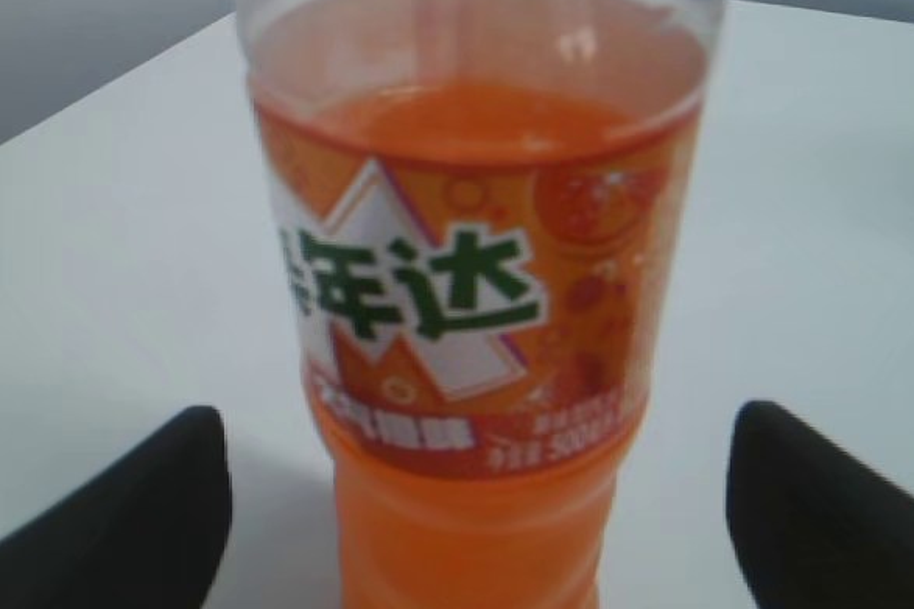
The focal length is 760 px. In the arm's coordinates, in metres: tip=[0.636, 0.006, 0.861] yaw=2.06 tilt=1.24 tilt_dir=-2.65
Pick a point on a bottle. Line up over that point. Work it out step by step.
Bottle: at (421, 220)
Spot straight below the gripper: (478, 460)
Error right in the picture ≈ -0.006 m
Error up in the picture ≈ -0.003 m
Picture right, in the arm's axes = (cos(yaw), sin(yaw)) = (cos(2.06), sin(2.06)) = (-0.470, 0.883)
Picture up, in the arm's axes = (-sin(yaw), cos(yaw)) = (-0.883, -0.470)
Move = error right · picture right + error up · picture up = -0.006 · (-0.470, 0.883) + (-0.003) · (-0.883, -0.470) = (0.005, -0.004) m
Goal = tip + move = (0.636, 0.006) + (0.005, -0.004) = (0.641, 0.002) m
Distance to move = √(0.005² + (-0.004)²) = 0.006 m
Lined up before the move (within 0.02 m)? 0.006 < 0.02, so yes
